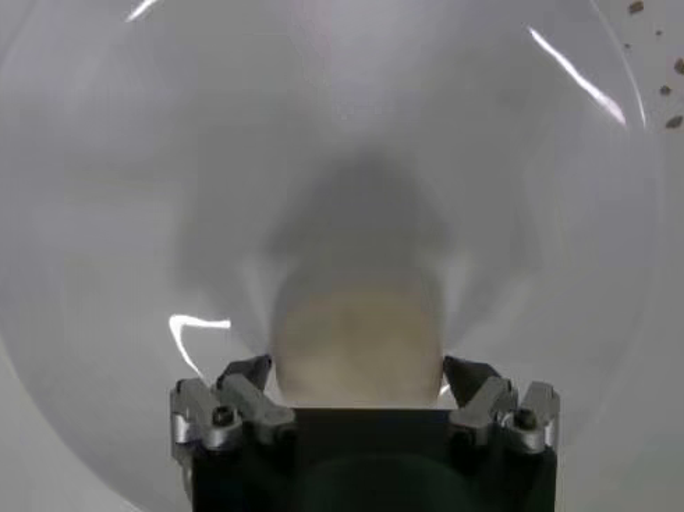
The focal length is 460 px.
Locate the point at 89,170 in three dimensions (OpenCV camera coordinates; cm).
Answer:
(-12.0, -4.1, 21.5)

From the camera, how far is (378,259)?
0.236 metres

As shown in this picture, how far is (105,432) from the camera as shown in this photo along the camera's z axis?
22.1 centimetres

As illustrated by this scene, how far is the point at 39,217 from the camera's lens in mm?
209

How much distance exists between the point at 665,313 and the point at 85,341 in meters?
0.310

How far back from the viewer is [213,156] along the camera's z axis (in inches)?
8.88

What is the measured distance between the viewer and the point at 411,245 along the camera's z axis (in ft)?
0.778

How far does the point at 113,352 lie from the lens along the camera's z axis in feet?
0.736

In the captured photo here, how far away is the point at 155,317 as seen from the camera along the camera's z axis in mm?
229

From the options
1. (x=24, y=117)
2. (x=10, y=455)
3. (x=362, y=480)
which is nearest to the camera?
(x=362, y=480)

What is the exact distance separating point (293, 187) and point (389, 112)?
0.061 m

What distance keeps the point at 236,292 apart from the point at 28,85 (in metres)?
0.131

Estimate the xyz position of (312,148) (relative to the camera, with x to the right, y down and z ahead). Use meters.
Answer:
(-0.015, -0.054, 0.229)

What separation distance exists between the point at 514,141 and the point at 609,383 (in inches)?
5.60

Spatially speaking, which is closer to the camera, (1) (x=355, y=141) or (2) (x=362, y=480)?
(2) (x=362, y=480)

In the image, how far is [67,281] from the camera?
21.6 centimetres

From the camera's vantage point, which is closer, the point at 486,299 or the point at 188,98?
the point at 188,98
